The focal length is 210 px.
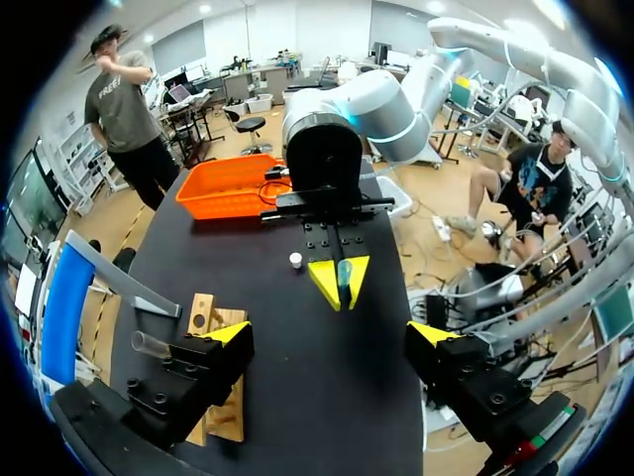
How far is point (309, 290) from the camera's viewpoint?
15.23 inches

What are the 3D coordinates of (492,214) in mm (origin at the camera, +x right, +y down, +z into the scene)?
(1738, -354, 1698)

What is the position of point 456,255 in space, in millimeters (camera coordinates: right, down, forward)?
(945, 51, 1346)

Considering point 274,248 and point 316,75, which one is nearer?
point 274,248

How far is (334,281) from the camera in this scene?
0.16 meters

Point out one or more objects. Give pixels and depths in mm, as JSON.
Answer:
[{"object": "tube", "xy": [343, 279], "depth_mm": 163}]

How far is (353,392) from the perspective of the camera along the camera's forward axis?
28.3cm

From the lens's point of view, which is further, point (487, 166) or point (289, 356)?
point (487, 166)

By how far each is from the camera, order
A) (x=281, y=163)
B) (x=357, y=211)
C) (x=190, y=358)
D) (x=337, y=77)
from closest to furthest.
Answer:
(x=190, y=358), (x=357, y=211), (x=281, y=163), (x=337, y=77)

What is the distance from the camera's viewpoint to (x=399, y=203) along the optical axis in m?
1.32

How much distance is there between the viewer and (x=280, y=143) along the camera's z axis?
2156mm

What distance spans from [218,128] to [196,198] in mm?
3104

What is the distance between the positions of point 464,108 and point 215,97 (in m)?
4.93

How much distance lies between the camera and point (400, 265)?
1.382 feet

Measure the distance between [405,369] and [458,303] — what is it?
84.6cm

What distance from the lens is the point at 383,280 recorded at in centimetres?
40.1

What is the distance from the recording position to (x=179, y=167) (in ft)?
6.27

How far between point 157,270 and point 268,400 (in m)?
0.40
